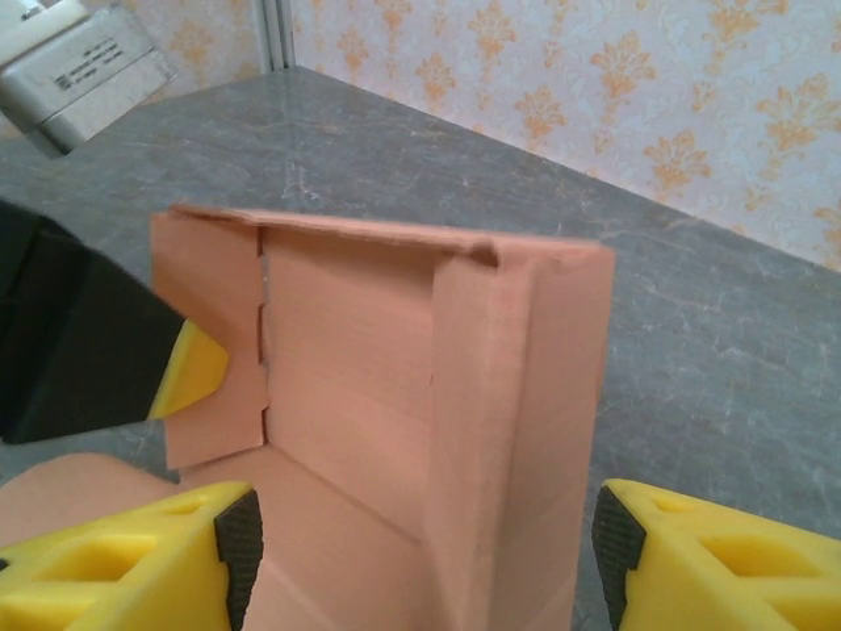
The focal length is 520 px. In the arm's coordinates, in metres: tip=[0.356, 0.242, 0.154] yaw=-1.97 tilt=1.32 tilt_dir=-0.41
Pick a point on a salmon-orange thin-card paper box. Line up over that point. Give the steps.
Salmon-orange thin-card paper box: at (404, 404)
Spot straight below the gripper: below the image
Error right in the image ≈ -0.005 m
Error up in the image ≈ 0.059 m
Image right, in the arm's axes = (cos(yaw), sin(yaw)) = (cos(-1.97), sin(-1.97)) = (-0.389, -0.921)
Image up, in the arm's axes = (-sin(yaw), cos(yaw)) = (0.921, -0.389)
Move = error right × image right + error up × image up = -0.005 × (-0.389, -0.921) + 0.059 × (0.921, -0.389) = (0.056, -0.018) m
Goal = tip + move = (0.356, 0.242) + (0.056, -0.018) = (0.412, 0.224) m
Length of the move = √(0.056² + (-0.018)²) = 0.059 m
Lined up to begin with (within 0.02 m)? 0.059 ≥ 0.02, so no
